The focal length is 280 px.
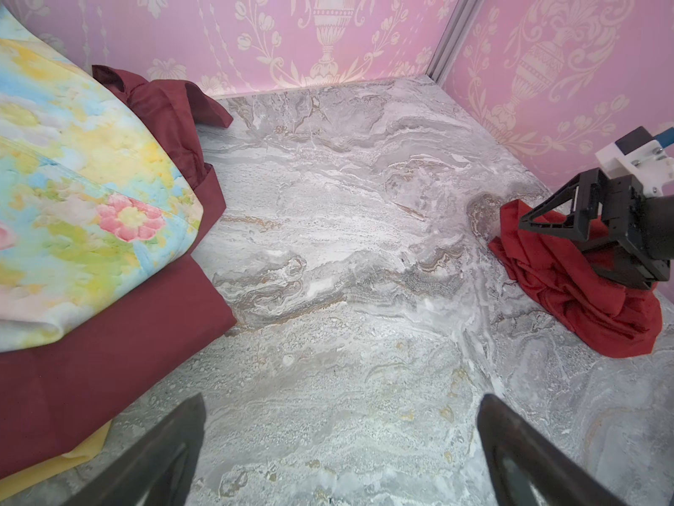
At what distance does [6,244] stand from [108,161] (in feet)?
0.336

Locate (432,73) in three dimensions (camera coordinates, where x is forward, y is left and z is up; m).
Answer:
(0.704, -0.241, 0.423)

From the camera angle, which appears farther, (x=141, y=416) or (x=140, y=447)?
(x=141, y=416)

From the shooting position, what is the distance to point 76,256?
194 mm

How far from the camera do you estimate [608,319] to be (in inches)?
13.07

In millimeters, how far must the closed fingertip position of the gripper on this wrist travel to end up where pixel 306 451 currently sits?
186

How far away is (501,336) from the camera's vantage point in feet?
1.132

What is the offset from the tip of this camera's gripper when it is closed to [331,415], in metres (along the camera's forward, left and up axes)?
(0.167, 0.006, -0.089)

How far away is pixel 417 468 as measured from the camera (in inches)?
10.06

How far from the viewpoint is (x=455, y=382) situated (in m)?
0.303

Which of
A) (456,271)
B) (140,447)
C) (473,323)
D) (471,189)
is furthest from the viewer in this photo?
(471,189)

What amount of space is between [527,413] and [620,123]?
496 millimetres

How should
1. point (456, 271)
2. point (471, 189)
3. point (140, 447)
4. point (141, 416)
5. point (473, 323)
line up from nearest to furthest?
point (140, 447) < point (141, 416) < point (473, 323) < point (456, 271) < point (471, 189)

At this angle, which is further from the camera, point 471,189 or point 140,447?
point 471,189

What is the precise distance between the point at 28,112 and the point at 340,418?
0.341 meters

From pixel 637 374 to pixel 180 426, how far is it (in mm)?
522

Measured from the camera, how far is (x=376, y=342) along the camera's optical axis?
1.008 ft

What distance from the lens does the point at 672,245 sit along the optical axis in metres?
0.245

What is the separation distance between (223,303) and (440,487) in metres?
0.247

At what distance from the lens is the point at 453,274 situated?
1.242 feet

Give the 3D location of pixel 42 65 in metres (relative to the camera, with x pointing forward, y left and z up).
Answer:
(0.253, 0.260, 0.155)

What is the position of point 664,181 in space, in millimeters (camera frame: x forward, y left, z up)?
(278, -330, 68)

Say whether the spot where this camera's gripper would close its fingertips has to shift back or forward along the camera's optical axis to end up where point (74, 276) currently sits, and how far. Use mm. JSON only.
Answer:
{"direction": "forward", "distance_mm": 88}

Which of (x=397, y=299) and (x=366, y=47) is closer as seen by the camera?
(x=397, y=299)

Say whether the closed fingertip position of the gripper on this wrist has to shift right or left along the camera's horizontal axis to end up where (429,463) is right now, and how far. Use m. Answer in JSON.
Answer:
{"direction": "right", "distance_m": 0.084}

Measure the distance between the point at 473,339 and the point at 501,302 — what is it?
0.243 feet

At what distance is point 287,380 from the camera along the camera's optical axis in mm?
270
